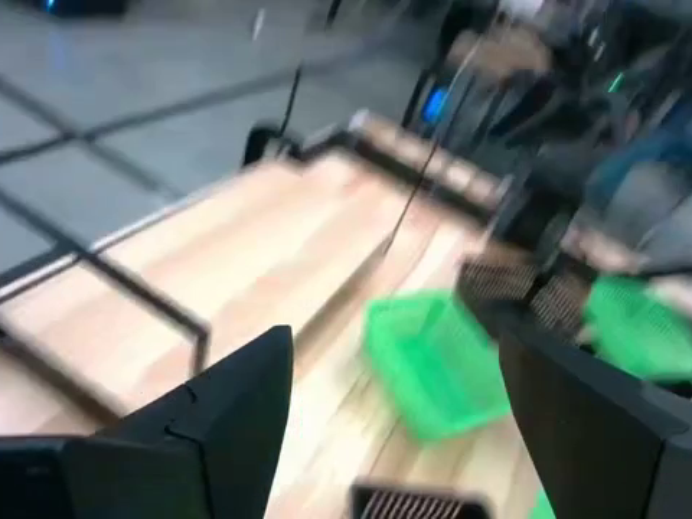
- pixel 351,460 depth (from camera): 16.1 in
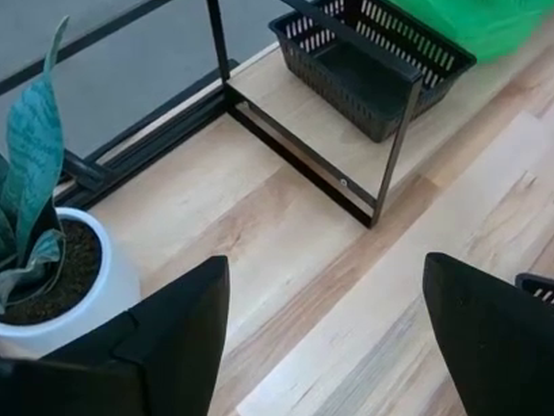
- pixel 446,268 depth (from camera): 3.7 in
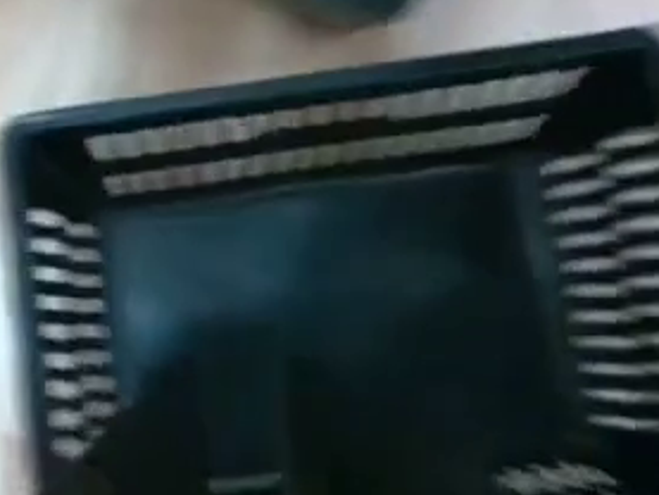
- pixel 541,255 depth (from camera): 9.2 in
